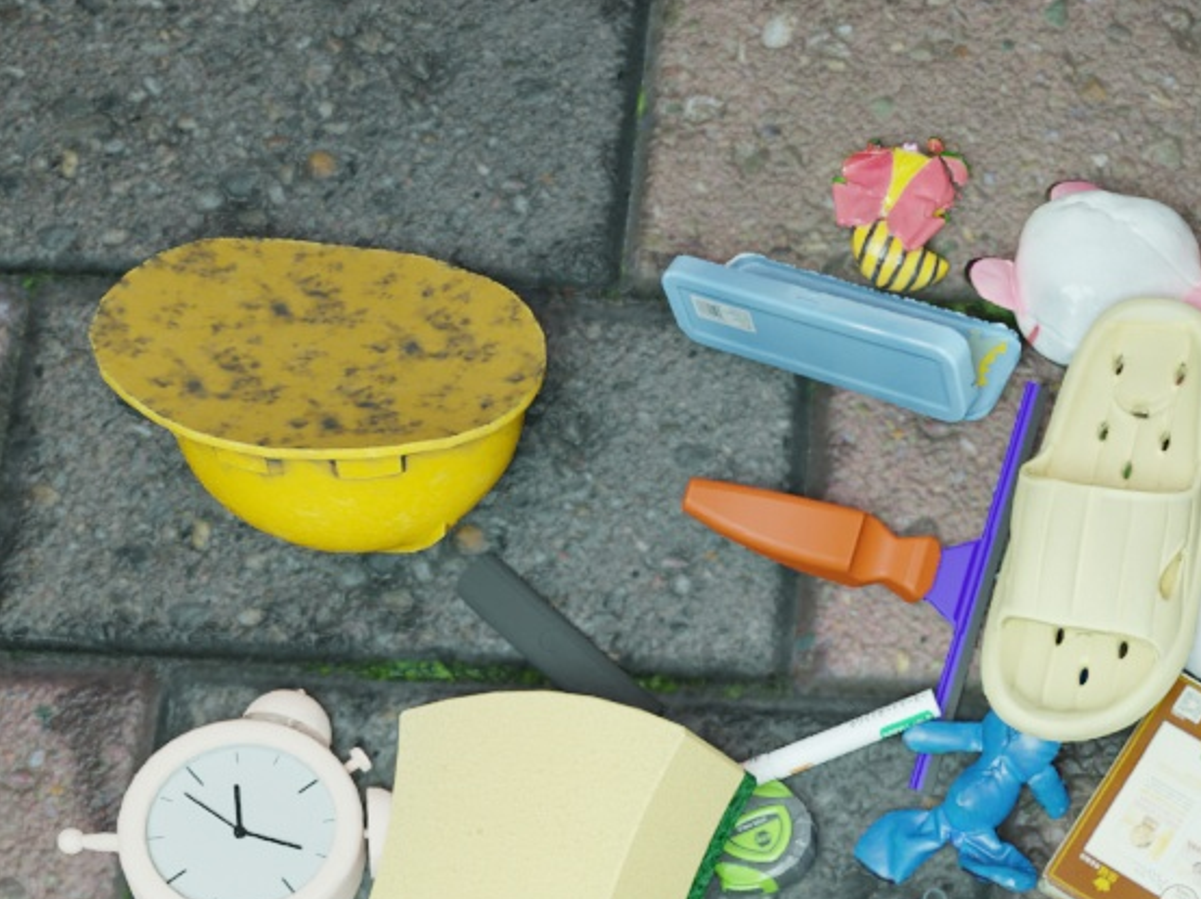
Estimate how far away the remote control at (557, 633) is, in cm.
117.0
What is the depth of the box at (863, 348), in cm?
116.7
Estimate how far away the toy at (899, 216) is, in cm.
122.3
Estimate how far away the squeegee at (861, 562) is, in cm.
115.7
